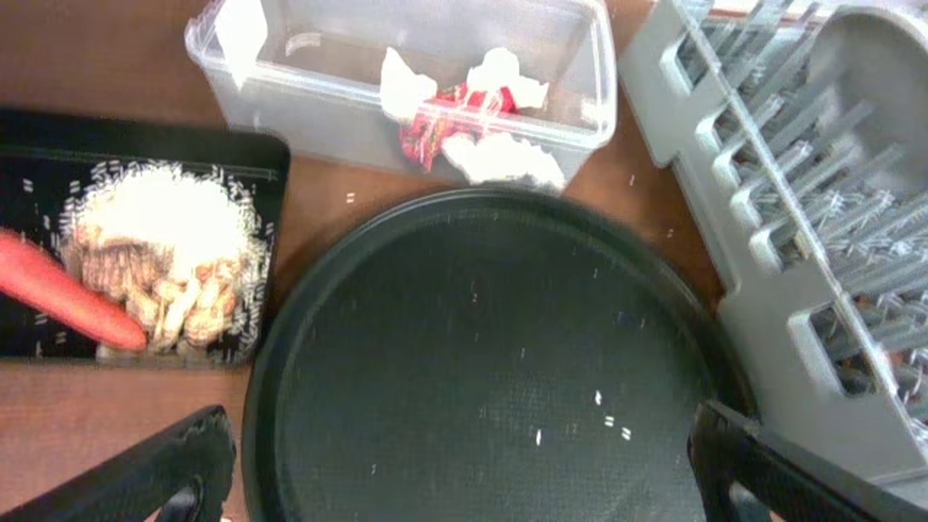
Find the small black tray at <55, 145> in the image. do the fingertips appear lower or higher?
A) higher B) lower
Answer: B) lower
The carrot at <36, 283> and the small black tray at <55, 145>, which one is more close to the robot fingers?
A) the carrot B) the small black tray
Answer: A) the carrot
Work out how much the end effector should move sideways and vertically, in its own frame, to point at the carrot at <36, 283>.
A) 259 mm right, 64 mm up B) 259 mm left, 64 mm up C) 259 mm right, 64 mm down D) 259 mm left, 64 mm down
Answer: D) 259 mm left, 64 mm down
